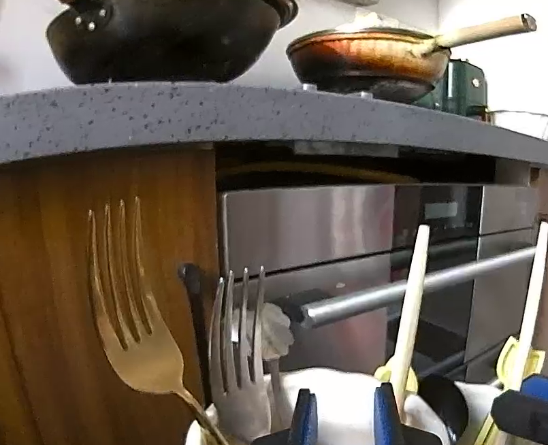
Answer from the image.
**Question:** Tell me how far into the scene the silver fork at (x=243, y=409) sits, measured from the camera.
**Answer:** ~14.0 centimeters

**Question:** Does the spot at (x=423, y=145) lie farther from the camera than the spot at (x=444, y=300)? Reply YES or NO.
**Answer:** NO

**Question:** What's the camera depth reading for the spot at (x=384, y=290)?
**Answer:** ~40.1 centimeters

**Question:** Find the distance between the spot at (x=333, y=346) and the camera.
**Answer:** ~43.0 centimeters

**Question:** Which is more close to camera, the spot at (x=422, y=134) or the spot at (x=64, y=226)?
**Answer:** the spot at (x=64, y=226)

